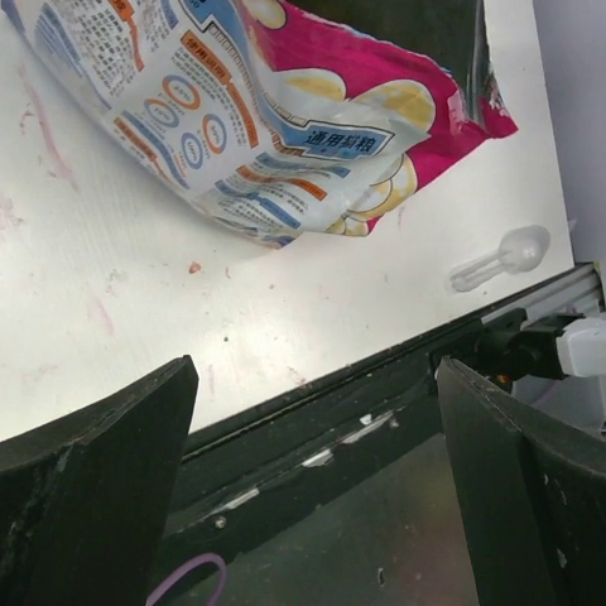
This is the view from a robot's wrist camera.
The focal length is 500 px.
[INFO] the bag seen at x=291, y=123 camera range: 25.4 centimeters
[INFO] sideways move to the bag seen at x=291, y=123: 1.8 centimeters to the left
